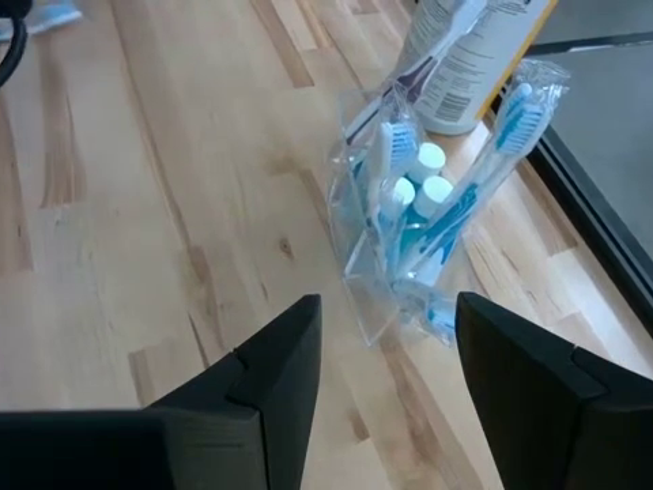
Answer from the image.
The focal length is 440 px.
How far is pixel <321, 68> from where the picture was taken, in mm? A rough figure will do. About 461 millimeters
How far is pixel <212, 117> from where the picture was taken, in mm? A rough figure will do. About 406 millimeters
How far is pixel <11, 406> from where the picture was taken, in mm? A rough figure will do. About 277 millimeters
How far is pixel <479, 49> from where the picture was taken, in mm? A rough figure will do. About 355 millimeters
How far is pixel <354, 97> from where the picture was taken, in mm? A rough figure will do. About 449 millimeters
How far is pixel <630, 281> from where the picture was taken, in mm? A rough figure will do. About 381 millimeters
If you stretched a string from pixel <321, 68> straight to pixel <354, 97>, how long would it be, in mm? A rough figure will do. About 48 millimeters
